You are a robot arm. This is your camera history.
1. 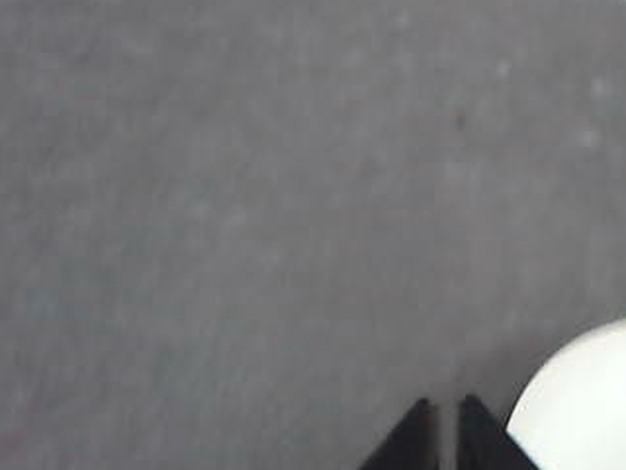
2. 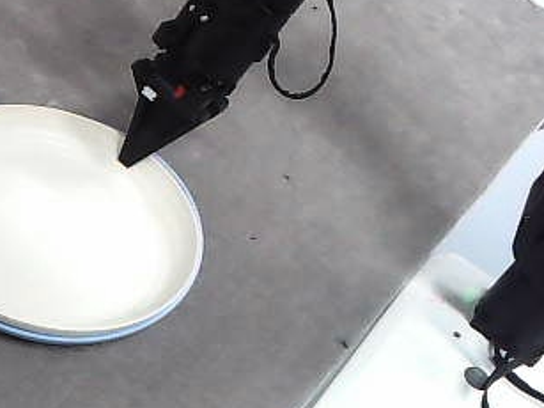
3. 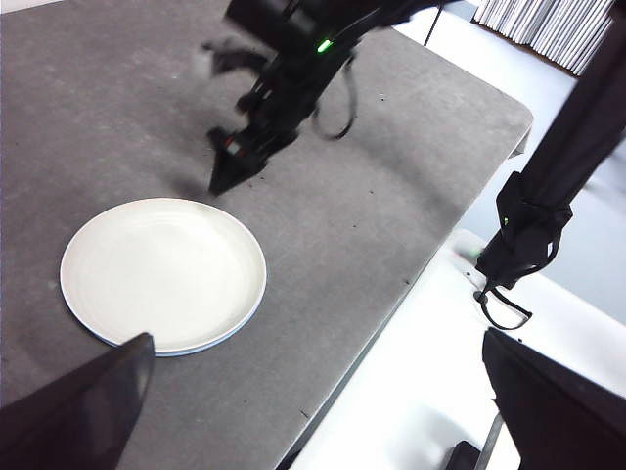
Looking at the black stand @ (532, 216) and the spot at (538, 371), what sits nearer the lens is the spot at (538, 371).
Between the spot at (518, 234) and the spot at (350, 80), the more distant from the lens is the spot at (350, 80).
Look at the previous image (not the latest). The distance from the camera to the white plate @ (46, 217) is 55.1 centimetres.
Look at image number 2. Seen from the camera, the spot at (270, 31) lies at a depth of 53.4 centimetres.
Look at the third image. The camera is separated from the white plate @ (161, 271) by 49.8 centimetres.
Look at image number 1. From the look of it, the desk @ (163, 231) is 37.1 centimetres from the camera.
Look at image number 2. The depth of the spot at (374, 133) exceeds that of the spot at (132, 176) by 15.8 centimetres.
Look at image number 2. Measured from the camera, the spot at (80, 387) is 47.8 centimetres away.
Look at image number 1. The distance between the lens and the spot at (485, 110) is 50.8 centimetres.
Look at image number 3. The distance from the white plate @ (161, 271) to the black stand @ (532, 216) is 43.7 centimetres.
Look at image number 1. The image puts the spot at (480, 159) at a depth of 45.9 centimetres.
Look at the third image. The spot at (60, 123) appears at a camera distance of 60.7 centimetres.
